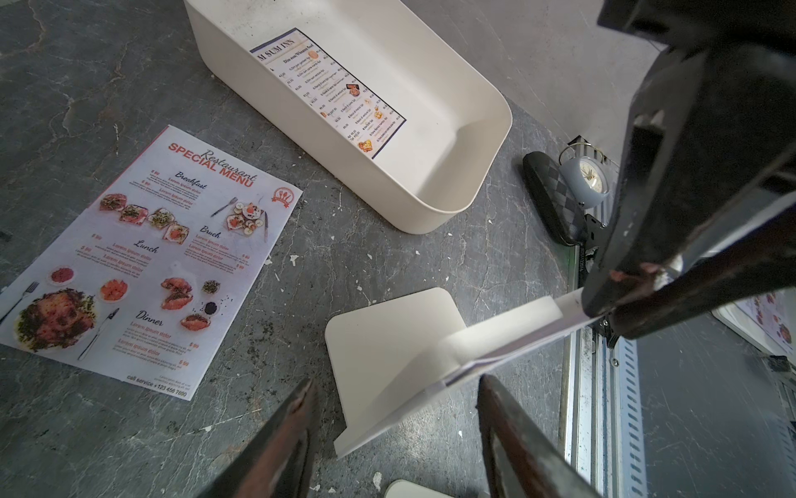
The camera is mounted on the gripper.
Compared with the jaws, the Special Menu sheet located at x=125, y=301 is off to the left.
In this image, the depth of the Special Menu sheet located at x=125, y=301 is roughly 216 millimetres.
